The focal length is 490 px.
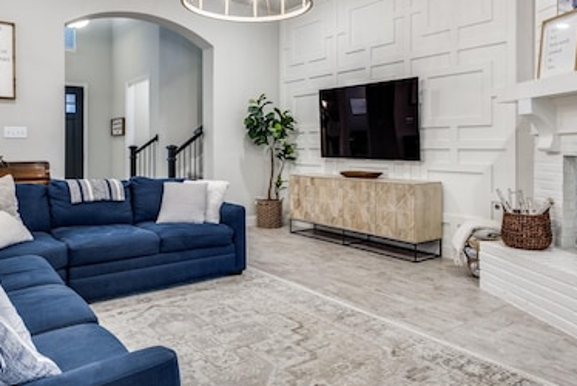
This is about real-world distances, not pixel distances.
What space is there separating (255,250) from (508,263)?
8.25ft

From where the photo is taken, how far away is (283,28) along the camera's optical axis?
21.6 ft

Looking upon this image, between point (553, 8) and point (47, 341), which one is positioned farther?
point (553, 8)

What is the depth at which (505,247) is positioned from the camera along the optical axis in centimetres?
349

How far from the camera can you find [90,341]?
70.1 inches

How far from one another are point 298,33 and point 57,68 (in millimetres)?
3000

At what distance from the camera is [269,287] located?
12.3 ft

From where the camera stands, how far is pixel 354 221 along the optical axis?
5182 millimetres

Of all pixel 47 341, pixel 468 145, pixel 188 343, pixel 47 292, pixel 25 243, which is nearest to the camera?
pixel 47 341

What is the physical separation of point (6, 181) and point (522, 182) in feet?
13.2

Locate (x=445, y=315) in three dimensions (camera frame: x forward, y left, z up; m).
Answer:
(3.15, -0.99, -0.76)

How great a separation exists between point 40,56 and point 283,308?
12.1ft

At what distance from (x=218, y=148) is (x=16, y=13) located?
2.68 meters

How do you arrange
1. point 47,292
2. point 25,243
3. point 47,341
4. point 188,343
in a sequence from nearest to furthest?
point 47,341, point 47,292, point 188,343, point 25,243

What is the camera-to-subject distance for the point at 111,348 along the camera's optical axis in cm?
175

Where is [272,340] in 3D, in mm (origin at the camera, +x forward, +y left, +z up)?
(2777, 87, -801)

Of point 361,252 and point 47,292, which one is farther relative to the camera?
point 361,252

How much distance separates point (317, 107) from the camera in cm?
614

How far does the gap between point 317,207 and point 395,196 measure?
3.92 ft

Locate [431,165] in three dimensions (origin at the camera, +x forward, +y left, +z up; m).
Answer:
(4.84, -1.43, 0.28)

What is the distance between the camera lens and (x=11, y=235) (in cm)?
326

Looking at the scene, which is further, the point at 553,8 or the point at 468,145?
the point at 468,145

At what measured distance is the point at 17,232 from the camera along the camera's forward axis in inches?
131
